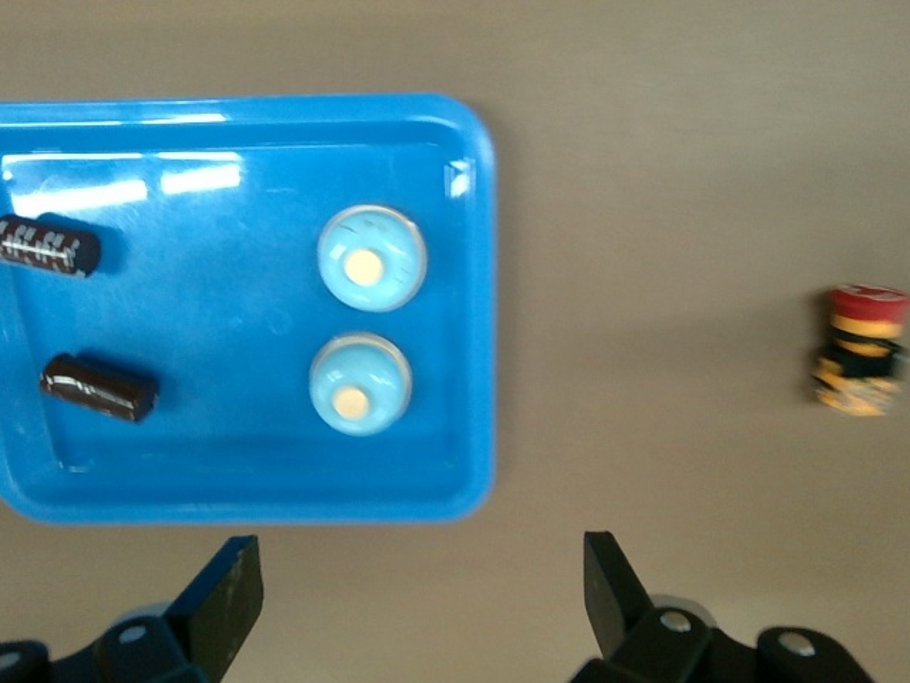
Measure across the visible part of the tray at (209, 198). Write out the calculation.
Actual size ≈ 26.4 cm
Opposite edges: (247, 98), (247, 521)
Apparent size = 521 - 98 = 423 px
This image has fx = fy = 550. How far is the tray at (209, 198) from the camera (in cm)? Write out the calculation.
Depth = focal length × actual size / apparent size = 550 × 26.4 / 423 = 34.3 cm
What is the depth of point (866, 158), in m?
0.330
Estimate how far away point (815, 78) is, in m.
0.319
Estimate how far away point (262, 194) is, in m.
0.338
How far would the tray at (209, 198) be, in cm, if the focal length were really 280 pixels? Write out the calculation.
Depth = focal length × actual size / apparent size = 280 × 26.4 / 423 = 17.5 cm
